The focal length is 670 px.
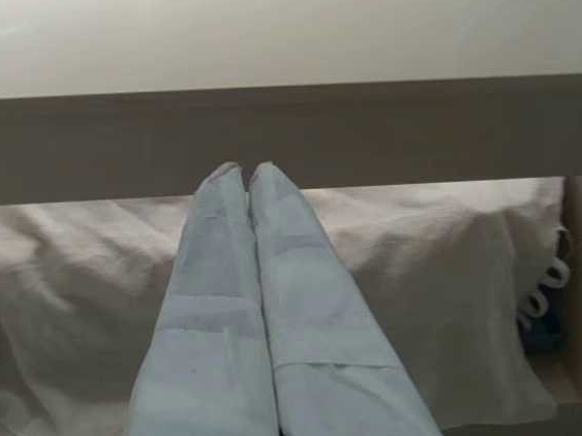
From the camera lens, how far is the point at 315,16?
1.667 ft

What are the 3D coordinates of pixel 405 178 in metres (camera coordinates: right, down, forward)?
(0.083, -0.030, 0.525)

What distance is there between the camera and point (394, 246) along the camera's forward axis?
2.538ft

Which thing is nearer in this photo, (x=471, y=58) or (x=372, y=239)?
(x=471, y=58)

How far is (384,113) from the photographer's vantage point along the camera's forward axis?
47.4 cm

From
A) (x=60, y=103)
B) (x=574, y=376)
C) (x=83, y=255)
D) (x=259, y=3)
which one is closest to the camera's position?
(x=60, y=103)

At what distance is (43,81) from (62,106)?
24 mm

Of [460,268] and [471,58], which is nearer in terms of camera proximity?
[471,58]

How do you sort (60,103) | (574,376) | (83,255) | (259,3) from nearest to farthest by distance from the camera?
(60,103), (259,3), (83,255), (574,376)

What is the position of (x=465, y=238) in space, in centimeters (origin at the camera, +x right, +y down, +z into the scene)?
(18.7, 2.2, 77.3)

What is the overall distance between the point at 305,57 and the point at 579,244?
523 mm

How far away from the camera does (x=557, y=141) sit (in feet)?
1.71

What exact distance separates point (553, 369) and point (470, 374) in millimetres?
128

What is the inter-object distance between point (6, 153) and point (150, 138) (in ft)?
0.33

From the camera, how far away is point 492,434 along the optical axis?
898 mm

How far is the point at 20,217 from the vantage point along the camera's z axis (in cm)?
73.2

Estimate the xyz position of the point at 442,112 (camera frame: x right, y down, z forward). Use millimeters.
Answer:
(101, -73, 481)

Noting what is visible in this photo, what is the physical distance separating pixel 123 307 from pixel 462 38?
1.519ft

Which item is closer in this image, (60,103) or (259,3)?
(60,103)

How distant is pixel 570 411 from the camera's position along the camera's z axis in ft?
2.90

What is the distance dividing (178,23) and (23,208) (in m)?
0.36

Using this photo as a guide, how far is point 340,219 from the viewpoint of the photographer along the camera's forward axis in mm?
783

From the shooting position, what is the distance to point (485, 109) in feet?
1.59
